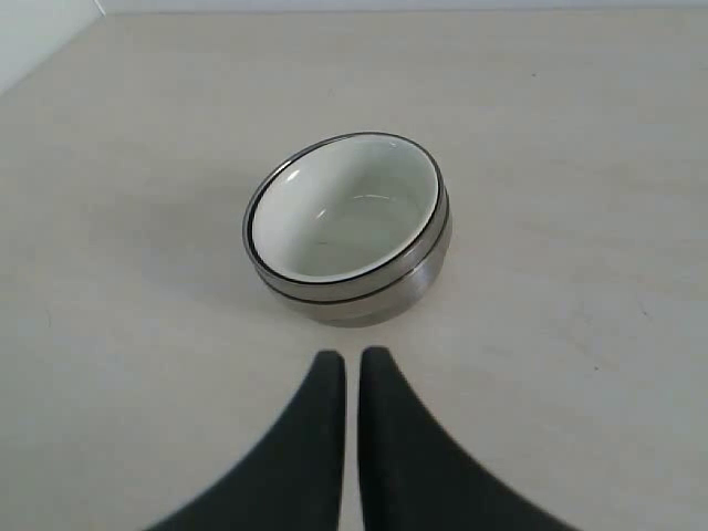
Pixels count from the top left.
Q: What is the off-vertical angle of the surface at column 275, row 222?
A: Approximately 19 deg
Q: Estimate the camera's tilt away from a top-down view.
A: Approximately 42 deg
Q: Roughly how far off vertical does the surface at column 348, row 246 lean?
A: Approximately 78 deg
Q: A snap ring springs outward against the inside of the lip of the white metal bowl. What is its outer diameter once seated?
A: Approximately 12.4 centimeters
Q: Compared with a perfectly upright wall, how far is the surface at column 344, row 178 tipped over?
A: Approximately 9 deg
